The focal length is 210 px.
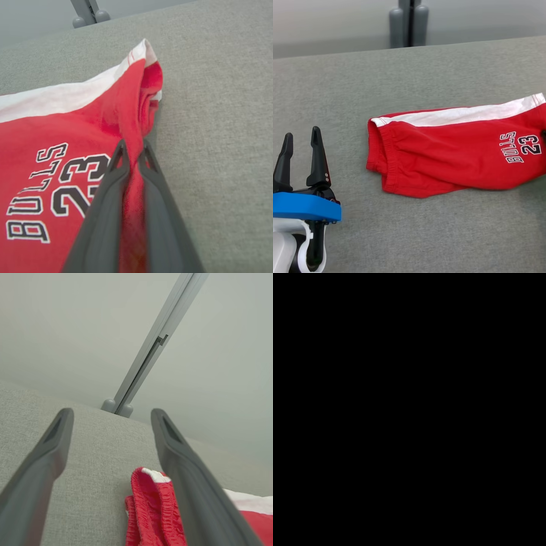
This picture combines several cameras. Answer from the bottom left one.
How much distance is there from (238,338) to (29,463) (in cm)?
71.8

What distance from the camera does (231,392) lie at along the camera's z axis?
30.14 inches

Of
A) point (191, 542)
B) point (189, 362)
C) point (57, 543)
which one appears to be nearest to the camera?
point (191, 542)

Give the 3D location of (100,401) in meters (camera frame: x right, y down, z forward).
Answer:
(-0.124, -0.027, 0.693)

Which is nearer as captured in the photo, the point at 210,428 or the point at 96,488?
the point at 96,488

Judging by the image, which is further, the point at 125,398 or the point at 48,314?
the point at 125,398

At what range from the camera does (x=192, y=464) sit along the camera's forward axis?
0.248ft

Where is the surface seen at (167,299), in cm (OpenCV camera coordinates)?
(8.4, -29.5, 54.8)

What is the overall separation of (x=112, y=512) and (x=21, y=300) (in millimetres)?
534

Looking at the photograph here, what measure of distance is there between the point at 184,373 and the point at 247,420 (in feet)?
1.20

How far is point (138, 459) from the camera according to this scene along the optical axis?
320 millimetres

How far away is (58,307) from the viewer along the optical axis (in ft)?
1.66

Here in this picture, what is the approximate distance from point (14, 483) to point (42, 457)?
0.041 feet

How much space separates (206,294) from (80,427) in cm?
50.3

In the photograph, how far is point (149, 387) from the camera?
702 millimetres

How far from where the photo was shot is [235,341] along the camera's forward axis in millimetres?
654

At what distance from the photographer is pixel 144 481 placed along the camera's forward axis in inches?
9.59

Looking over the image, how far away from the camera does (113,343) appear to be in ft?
1.93

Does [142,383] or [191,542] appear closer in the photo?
[191,542]

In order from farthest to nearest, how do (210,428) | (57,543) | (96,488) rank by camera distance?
(210,428) > (96,488) > (57,543)

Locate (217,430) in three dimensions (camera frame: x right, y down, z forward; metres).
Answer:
(0.322, 0.084, 0.864)

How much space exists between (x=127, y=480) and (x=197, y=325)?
508mm

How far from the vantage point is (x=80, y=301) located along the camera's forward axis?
0.51 metres
